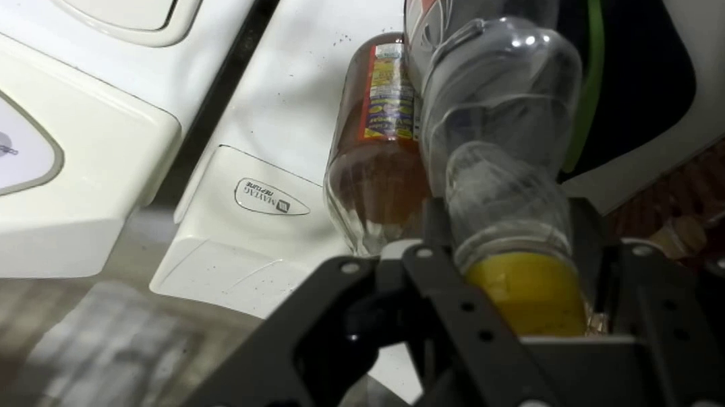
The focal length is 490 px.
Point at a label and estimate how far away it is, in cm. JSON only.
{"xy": [263, 199], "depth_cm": 42.4}
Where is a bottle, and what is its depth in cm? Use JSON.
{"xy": [494, 64], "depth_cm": 19.0}
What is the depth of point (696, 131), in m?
0.39
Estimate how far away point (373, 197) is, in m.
0.26
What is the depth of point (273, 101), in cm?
39.2
